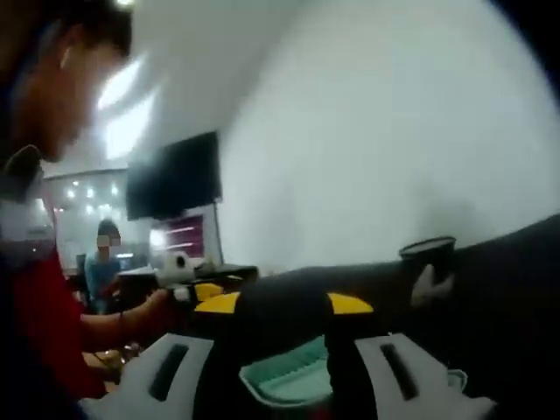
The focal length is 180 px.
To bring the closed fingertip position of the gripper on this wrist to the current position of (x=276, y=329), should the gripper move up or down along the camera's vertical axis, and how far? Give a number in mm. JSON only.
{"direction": "down", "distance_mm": 138}

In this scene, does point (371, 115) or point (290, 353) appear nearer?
point (290, 353)

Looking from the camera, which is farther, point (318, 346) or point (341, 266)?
point (341, 266)

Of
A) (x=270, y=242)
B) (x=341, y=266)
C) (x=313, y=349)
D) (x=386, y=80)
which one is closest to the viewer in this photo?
(x=313, y=349)

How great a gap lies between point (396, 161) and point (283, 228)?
0.729 metres

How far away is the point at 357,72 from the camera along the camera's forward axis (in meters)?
0.548

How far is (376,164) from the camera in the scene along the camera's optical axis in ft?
1.895

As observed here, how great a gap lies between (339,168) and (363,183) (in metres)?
0.134

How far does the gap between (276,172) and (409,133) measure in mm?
773

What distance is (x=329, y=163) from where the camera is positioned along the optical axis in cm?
76.2

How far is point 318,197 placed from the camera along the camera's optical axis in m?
0.840

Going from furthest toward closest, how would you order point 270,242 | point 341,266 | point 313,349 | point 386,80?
point 270,242, point 341,266, point 386,80, point 313,349

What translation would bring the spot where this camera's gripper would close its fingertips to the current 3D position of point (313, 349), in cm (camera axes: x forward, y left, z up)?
(3.8, -2.4, -10.0)

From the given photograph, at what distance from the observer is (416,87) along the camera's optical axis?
374mm

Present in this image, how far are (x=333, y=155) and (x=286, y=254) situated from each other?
2.041 ft

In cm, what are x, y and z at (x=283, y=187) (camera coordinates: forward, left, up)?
(104.4, -0.3, 14.2)

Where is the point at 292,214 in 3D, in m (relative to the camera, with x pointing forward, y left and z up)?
(1.003, -0.055, -0.011)

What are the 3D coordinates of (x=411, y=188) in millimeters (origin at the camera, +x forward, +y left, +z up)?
(479, -409, 77)

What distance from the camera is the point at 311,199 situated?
882 millimetres

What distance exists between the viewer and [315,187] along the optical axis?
0.849 m

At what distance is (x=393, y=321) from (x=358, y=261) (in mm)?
528

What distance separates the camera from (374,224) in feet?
2.010

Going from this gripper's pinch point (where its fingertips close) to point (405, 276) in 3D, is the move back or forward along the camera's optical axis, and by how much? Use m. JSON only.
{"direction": "forward", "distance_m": 0.224}

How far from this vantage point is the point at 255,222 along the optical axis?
1314mm

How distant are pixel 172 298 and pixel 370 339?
0.320 metres

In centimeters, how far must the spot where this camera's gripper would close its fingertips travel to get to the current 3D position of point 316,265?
80.7

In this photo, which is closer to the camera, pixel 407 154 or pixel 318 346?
pixel 318 346
